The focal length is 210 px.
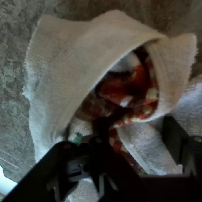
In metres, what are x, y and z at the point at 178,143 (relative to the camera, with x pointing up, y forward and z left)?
(-0.028, 0.134, -0.050)

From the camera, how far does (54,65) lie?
13.5 centimetres

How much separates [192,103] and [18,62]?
0.167 meters

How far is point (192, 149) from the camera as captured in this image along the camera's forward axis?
111 millimetres

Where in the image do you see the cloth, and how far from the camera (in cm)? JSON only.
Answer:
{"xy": [64, 56], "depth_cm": 13.1}

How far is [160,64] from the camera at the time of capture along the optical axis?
0.116 meters

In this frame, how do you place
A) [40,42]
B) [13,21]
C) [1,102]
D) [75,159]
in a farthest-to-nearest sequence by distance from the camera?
[1,102]
[13,21]
[40,42]
[75,159]

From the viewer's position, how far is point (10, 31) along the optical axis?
195 millimetres

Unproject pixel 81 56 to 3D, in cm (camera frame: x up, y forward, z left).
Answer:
(2.7, 12.5, 1.2)

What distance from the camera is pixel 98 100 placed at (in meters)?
0.139

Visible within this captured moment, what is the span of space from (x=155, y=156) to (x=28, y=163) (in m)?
0.186

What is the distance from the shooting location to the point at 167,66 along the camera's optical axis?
0.379ft

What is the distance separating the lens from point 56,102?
13.4 centimetres

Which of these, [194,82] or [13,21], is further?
[13,21]

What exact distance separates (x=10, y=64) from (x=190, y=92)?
17.3 cm

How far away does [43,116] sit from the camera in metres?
0.143

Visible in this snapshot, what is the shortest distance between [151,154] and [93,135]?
55 mm

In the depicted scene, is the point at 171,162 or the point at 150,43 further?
the point at 171,162
